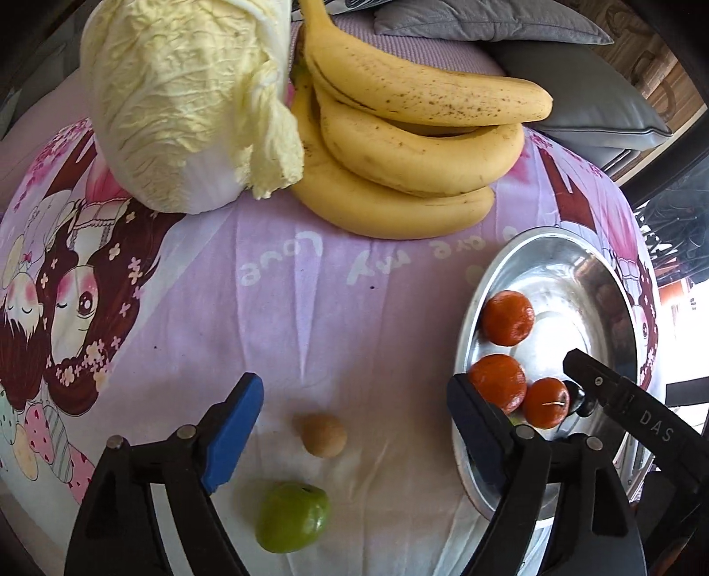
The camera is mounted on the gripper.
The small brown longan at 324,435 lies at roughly 132 mm from the camera.
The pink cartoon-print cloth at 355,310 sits 165 mm from the camera.
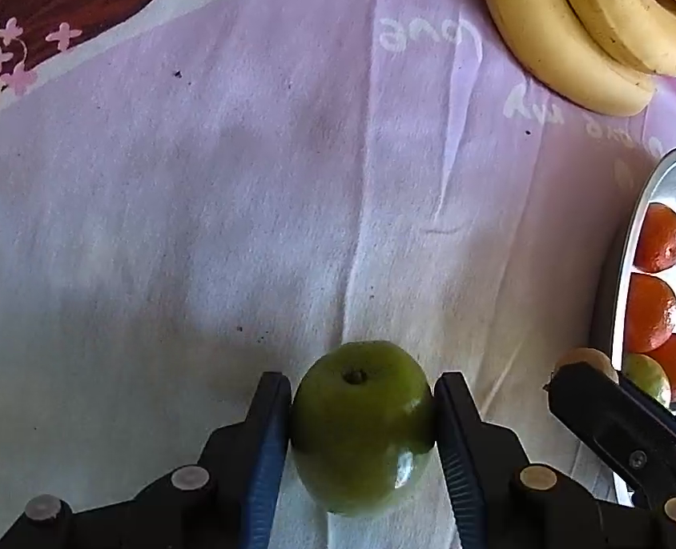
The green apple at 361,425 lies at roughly 108 mm from the camera.
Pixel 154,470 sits 124 mm from the camera.
